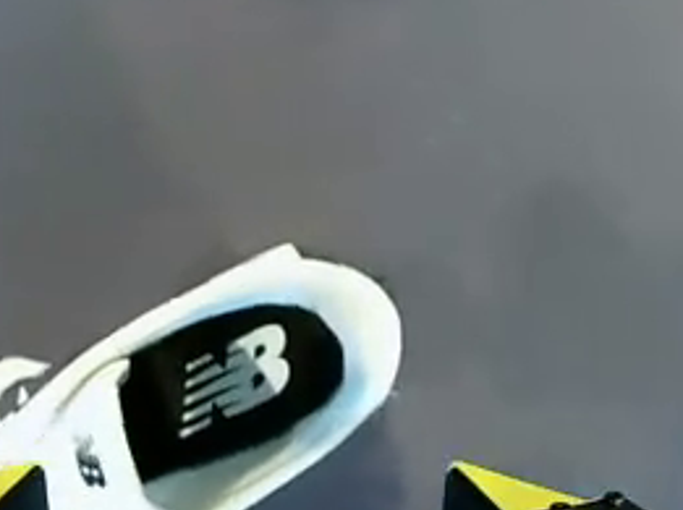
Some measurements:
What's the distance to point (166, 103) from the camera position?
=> 273 mm
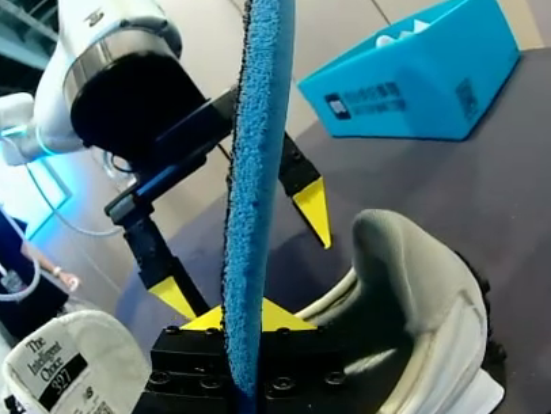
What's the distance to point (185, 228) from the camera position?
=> 778 mm
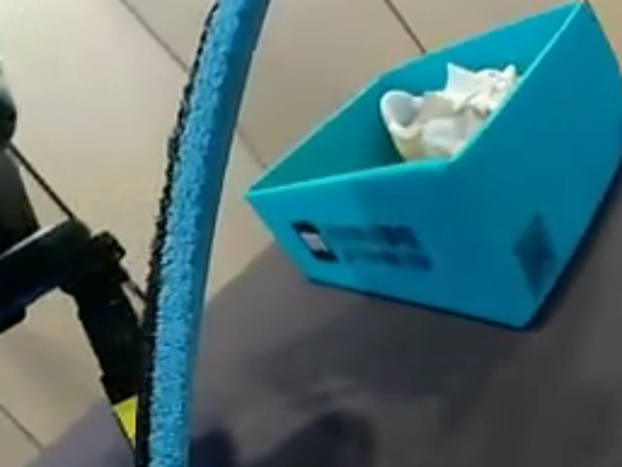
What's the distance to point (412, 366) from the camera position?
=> 404 mm
